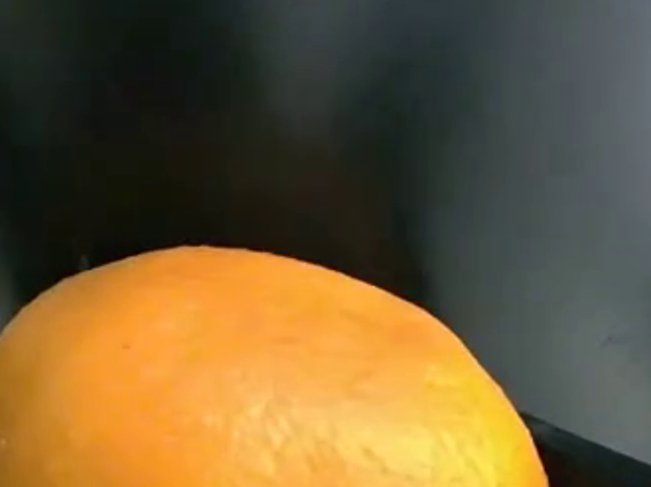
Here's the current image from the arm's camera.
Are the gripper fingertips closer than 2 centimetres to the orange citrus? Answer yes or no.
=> No
